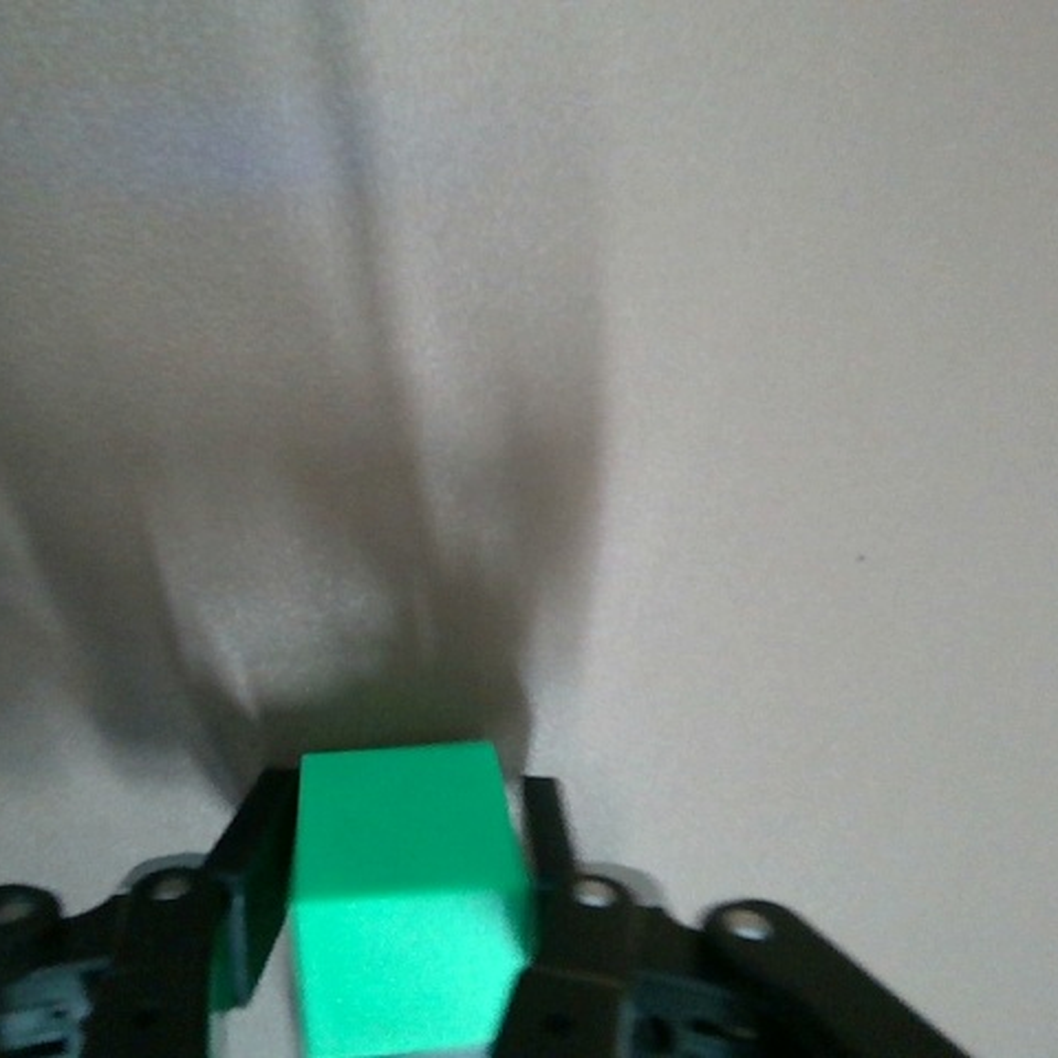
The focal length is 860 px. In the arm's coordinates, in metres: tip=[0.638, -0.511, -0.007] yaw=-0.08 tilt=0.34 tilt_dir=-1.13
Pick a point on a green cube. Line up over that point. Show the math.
Green cube: pixel (411, 902)
Where the gripper would land: (396, 826)
Offset right in the picture ~ -0.002 m
Offset up in the picture ~ 0.028 m, after correcting for the viewing angle (in raw pixels, the point is below the landing spot)
Picture right, in the arm's axes = (cos(yaw), sin(yaw)) = (cos(-0.08), sin(-0.08)) = (0.997, -0.080)
Picture up, in the arm's axes = (-sin(yaw), cos(yaw)) = (0.080, 0.997)
Move = offset right * picture right + offset up * picture up = -0.002 * (0.997, -0.080) + 0.028 * (0.080, 0.997) = (0.000, 0.028) m
Target = tip + move = (0.638, -0.511) + (0.000, 0.028) = (0.638, -0.483) m
Distance to move = sqrt(0.000**2 + 0.028**2) = 0.028 m
Lined up already (within 0.02 m)? 0.028 >= 0.02, so no
